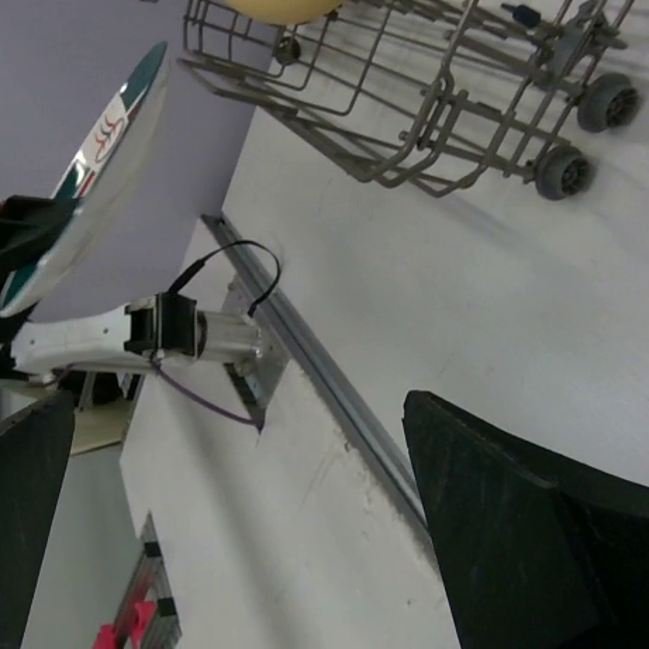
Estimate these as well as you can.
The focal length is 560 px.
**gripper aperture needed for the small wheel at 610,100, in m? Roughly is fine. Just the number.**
0.04

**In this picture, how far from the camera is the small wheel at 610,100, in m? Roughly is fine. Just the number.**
0.33

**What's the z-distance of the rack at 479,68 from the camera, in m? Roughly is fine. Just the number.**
0.45

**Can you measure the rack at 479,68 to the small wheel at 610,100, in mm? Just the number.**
145

